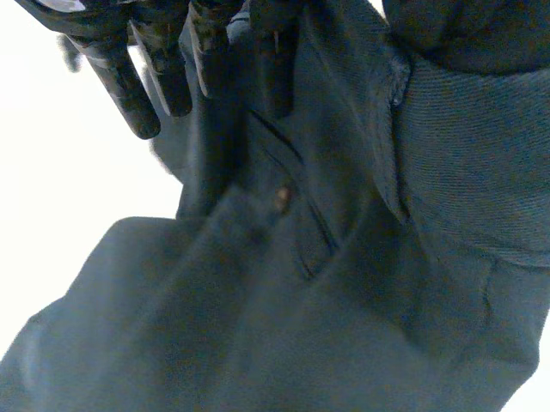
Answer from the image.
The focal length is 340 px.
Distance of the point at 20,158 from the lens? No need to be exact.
62 centimeters
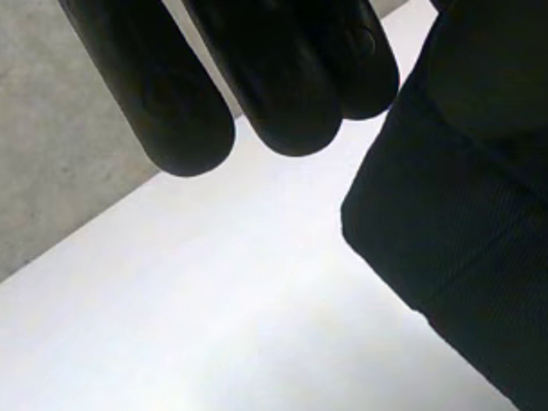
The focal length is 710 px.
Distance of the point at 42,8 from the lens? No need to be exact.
60 centimeters
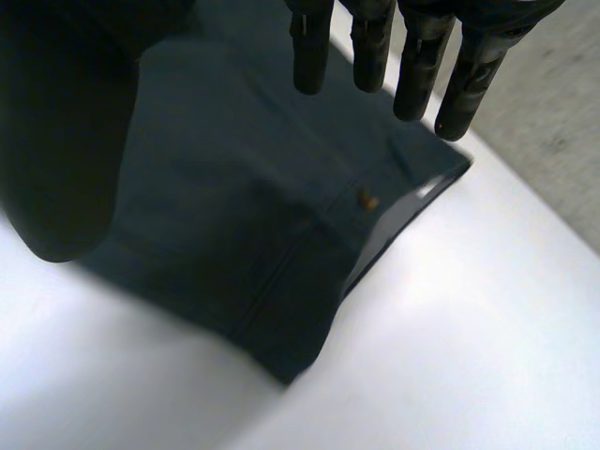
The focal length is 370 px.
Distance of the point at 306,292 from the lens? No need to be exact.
23 centimeters
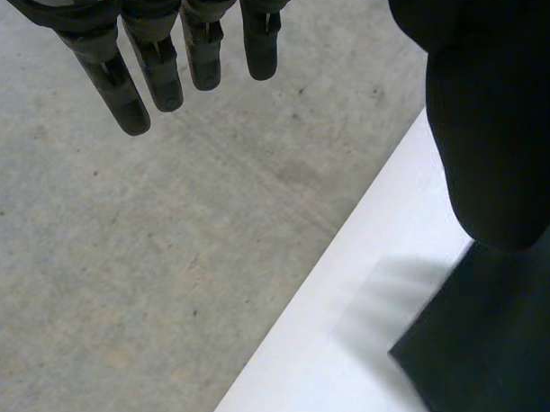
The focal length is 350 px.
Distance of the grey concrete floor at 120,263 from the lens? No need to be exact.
46 centimeters
